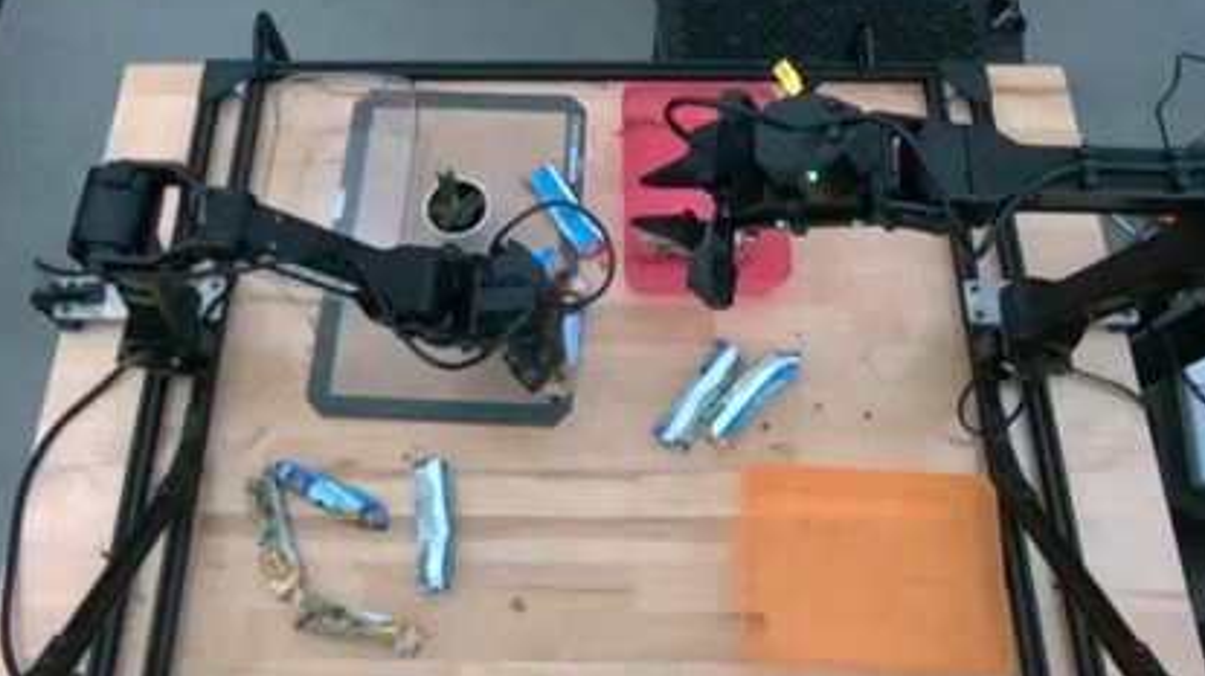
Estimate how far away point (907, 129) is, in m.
0.69
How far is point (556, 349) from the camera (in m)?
0.95
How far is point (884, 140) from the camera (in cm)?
66.3
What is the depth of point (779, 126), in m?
0.64
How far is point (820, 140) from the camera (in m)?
0.62
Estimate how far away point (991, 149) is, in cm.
65.4
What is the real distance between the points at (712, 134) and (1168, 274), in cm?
40.1
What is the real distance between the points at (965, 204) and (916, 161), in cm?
4.5
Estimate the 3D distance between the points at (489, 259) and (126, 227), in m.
0.37
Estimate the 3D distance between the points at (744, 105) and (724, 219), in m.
0.10
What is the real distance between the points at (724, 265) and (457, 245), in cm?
37.4
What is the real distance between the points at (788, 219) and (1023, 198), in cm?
16.6
